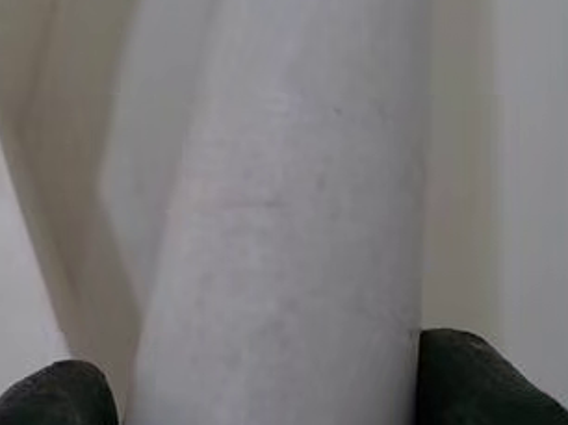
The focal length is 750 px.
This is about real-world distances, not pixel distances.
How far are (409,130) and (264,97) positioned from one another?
1.9 cm

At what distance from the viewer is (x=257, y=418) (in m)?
0.075

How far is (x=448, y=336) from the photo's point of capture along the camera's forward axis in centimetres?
9.1

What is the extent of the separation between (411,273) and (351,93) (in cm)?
2.3

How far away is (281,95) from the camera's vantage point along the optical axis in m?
0.093

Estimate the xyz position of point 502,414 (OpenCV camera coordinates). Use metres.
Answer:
(0.021, 0.020, 0.075)

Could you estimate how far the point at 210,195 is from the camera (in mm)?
89

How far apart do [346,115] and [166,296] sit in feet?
0.101

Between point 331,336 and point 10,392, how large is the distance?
0.120 feet

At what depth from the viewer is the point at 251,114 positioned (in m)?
0.093

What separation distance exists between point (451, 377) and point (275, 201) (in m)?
0.027

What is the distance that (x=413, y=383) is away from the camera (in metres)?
0.086

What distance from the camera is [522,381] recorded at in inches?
3.24

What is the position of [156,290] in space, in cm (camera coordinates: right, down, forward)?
(-1.5, 0.9, 8.9)

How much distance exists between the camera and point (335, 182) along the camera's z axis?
8.9 cm

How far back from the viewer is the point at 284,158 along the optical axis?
0.089m

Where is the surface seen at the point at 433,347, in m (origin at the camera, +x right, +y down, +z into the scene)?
(0.017, 0.016, 0.090)
